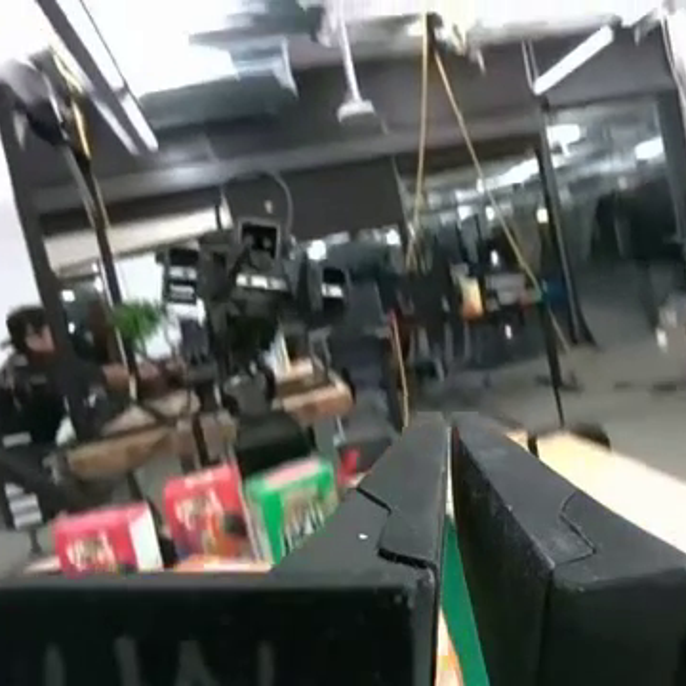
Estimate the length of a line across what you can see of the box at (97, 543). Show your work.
Real size ≈ 8.5 cm
Edges: (55, 549), (155, 535)
Size in pixels = √((155 - 55)² + (549 - 535)²) = 101 px
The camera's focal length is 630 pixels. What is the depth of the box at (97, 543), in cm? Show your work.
Depth = focal length × real size / size in pixels = 630 × 8.5 / 101 = 53.0 cm
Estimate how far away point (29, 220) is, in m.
3.264
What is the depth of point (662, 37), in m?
4.496
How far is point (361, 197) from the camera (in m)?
4.215
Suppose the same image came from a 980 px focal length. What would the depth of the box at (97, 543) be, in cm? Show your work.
Depth = focal length × real size / size in pixels = 980 × 8.5 / 101 = 82.5 cm
